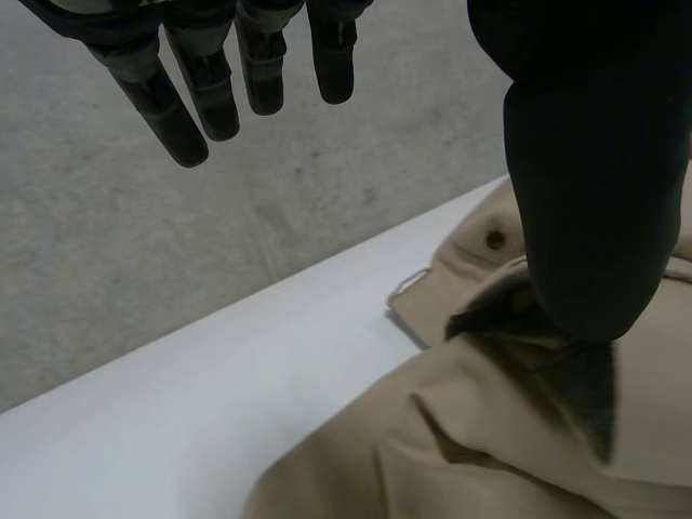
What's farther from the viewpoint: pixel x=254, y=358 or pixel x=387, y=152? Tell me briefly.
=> Pixel x=387, y=152, I'd say.
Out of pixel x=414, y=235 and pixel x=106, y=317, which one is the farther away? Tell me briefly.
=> Pixel x=414, y=235 is farther.
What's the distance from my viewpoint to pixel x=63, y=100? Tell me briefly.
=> Roughly 520 millimeters.
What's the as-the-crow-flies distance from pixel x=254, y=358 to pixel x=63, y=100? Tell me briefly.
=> Looks like 401 millimeters.
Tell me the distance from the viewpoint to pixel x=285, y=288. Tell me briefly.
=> 639 millimeters.
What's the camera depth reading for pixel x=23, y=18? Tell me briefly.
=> Roughly 494 millimeters.
